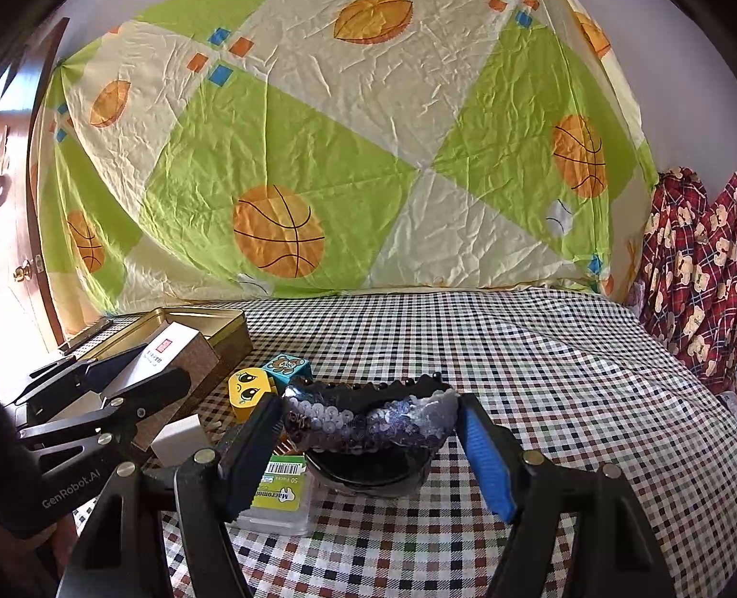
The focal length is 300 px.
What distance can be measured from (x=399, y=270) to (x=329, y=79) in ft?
1.107

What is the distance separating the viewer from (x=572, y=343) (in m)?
0.309

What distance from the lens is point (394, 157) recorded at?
1.344ft

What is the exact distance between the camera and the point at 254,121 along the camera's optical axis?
38.5cm

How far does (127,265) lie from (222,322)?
1.164 ft

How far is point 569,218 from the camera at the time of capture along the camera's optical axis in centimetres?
42.0

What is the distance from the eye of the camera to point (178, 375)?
0.421ft

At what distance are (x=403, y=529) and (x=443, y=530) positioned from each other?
2.4 cm

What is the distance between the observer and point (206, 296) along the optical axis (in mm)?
524

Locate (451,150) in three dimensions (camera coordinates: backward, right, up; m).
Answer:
(-0.402, 0.127, 0.232)

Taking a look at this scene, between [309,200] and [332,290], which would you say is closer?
[309,200]

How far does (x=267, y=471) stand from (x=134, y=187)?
0.570 m

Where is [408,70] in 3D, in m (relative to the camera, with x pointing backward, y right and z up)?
(-0.359, 0.062, 0.363)

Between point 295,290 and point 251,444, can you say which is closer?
point 251,444

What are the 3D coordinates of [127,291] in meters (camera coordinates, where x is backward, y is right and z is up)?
(-0.491, -0.532, 0.028)

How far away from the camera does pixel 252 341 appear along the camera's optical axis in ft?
1.245

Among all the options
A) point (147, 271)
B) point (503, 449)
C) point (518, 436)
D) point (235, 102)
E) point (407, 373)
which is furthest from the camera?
point (147, 271)

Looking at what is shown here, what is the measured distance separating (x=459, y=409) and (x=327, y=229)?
0.388 m

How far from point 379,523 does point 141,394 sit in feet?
0.492

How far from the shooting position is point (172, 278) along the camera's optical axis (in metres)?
0.500

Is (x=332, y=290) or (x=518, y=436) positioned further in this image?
(x=332, y=290)

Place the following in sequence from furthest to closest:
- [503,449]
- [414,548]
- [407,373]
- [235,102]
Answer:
[235,102] > [407,373] > [414,548] > [503,449]

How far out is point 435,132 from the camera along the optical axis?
394 mm
